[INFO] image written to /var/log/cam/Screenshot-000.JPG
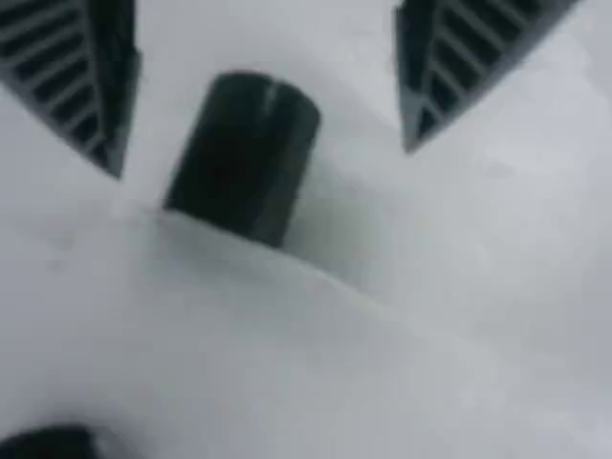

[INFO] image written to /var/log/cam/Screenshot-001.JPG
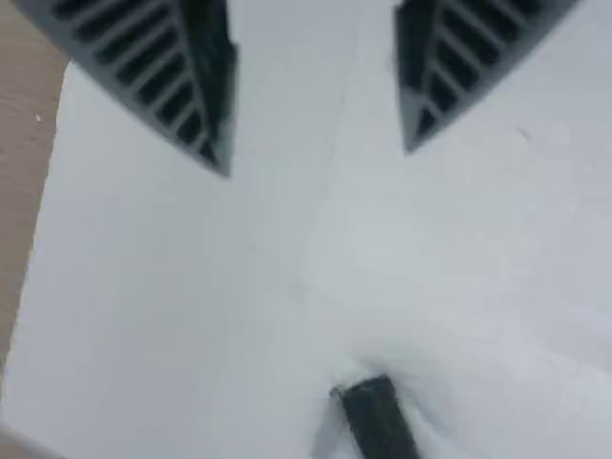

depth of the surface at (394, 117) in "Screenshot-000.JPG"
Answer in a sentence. It's about 0.132 m away.
